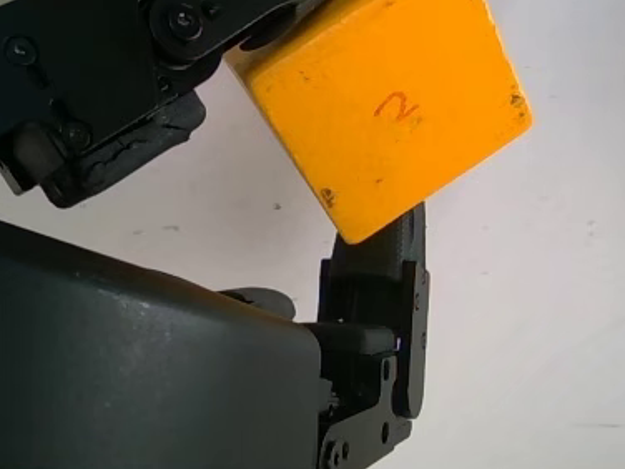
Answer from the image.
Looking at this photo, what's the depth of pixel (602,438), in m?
Estimated at 0.557 metres.

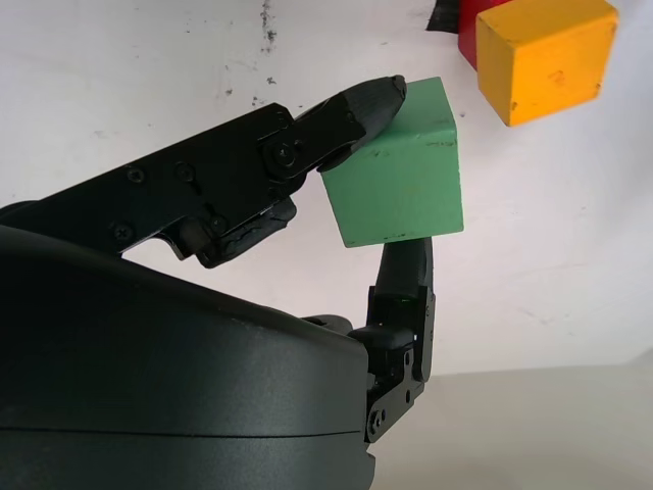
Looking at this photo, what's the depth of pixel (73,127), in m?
Estimated at 0.279 metres.

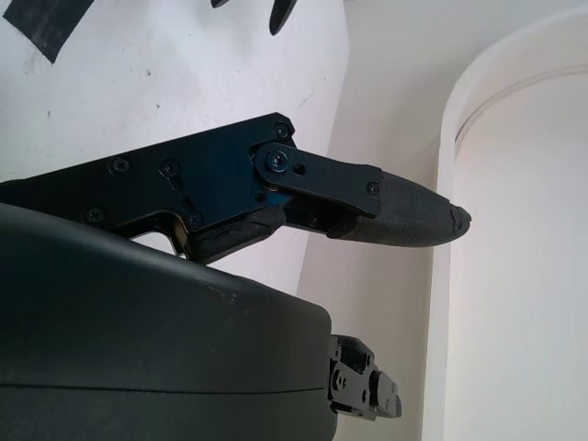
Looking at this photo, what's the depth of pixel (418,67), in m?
Estimated at 0.899 metres.

